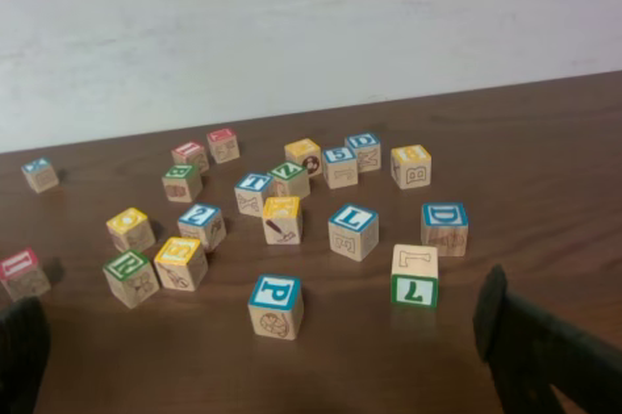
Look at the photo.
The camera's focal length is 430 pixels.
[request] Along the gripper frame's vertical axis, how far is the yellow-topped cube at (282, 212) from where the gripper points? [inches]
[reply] Down: 4.2 in
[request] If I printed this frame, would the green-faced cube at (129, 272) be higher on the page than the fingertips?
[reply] Yes
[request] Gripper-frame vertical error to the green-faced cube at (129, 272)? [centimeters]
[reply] Down: 13.1 cm
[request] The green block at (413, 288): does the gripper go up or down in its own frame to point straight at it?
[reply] Down
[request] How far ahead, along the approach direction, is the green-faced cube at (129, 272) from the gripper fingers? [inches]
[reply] 7.8 in
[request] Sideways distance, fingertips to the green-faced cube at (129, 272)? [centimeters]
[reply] Left: 10.1 cm
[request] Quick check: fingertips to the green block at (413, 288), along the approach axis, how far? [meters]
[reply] 0.162 m
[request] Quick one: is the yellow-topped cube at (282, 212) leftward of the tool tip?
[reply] No
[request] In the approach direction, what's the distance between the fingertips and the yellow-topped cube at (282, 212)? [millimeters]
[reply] 249 mm
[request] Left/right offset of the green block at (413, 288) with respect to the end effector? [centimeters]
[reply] Right: 10.4 cm
